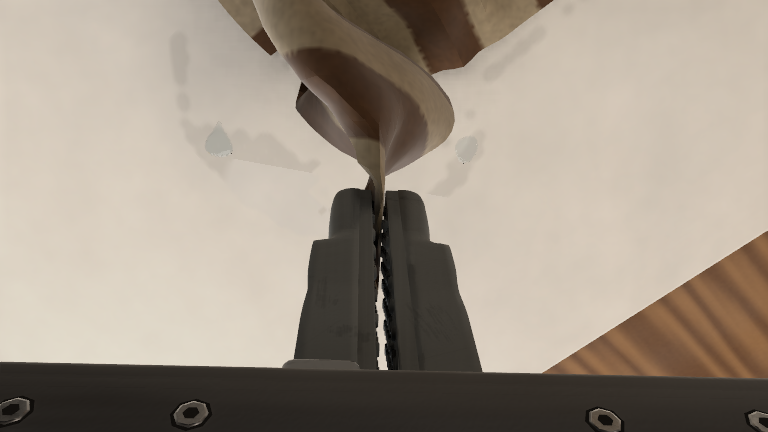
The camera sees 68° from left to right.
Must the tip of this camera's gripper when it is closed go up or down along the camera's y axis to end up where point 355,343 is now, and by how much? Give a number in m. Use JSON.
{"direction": "down", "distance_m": 0.021}

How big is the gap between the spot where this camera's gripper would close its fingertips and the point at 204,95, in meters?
0.10

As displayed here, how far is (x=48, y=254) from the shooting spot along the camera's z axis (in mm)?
258

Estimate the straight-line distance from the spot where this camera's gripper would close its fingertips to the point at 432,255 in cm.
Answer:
3.9

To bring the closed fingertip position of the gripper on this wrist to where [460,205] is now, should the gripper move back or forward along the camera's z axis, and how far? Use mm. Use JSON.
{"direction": "forward", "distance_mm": 89}

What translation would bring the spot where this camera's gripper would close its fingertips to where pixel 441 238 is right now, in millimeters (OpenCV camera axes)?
(28, 9, 96)

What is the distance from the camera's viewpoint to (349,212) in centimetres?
14.4

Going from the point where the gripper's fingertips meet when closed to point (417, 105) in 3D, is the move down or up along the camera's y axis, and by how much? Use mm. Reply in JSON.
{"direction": "up", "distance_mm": 33}

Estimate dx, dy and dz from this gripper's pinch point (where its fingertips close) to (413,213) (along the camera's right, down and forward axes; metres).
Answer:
(0.010, -0.002, -0.018)

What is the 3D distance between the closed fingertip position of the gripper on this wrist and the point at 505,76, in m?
0.10

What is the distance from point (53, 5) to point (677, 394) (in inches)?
9.09

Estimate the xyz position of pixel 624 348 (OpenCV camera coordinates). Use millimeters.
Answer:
(128, 70, 304)

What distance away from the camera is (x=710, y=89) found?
9.10 inches

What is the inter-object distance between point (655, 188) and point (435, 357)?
19.3 cm

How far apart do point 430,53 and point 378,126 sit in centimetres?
8.4

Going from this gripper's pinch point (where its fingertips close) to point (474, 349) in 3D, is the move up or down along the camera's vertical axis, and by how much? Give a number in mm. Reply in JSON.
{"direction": "down", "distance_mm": 22}

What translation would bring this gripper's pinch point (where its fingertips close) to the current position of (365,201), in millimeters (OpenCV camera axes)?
(-3, -5, -12)

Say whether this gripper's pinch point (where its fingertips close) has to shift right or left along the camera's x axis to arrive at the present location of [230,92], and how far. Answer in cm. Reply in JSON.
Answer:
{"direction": "left", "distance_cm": 5.9}

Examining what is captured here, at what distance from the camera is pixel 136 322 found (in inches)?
10.90

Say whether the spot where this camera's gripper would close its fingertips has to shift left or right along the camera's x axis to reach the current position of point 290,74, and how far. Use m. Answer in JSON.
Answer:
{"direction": "left", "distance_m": 0.034}
